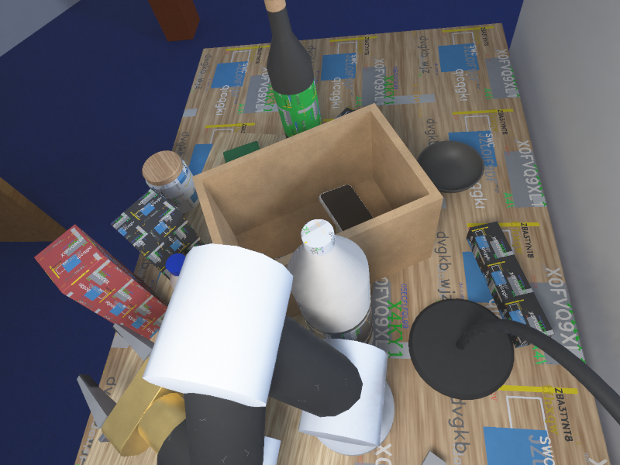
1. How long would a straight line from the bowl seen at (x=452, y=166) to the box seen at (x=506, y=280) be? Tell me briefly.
Roughly 0.247 m.
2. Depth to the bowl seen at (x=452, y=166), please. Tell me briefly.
0.772 m or so.
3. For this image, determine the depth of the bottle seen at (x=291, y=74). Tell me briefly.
Looks like 0.684 m.
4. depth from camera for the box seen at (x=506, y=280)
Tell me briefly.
Around 0.617 m.
